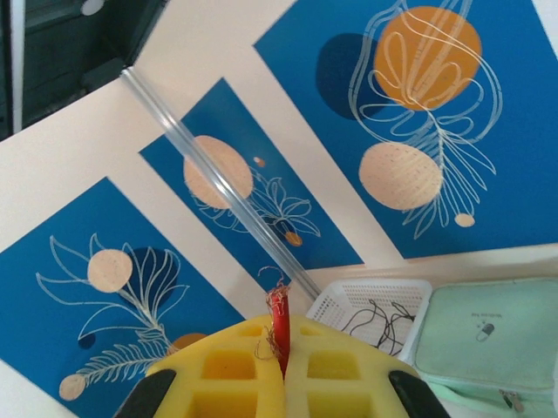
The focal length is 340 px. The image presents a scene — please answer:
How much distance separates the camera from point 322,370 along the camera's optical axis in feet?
0.240

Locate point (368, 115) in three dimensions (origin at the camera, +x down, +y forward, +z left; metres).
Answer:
(-0.180, 0.655, -0.174)

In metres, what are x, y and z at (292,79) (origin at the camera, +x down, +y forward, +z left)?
(-0.263, 0.693, -0.031)

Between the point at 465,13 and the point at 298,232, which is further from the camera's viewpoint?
the point at 298,232

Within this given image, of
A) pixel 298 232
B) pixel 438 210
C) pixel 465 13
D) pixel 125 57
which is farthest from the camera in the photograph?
pixel 125 57

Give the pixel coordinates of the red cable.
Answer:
(279, 318)

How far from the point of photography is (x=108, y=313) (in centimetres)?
80.5

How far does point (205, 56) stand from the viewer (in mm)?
774

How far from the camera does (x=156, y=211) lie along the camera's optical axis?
0.924 metres

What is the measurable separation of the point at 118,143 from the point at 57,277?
360mm

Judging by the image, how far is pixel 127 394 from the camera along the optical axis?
2.601 ft

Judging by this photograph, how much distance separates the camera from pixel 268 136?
836 mm

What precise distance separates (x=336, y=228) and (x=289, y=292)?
0.327 metres

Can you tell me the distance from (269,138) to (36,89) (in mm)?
4103

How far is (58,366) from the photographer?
72.7cm

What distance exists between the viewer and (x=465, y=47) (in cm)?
49.9

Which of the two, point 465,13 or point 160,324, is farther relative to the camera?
point 160,324

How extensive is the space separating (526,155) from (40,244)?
0.964m
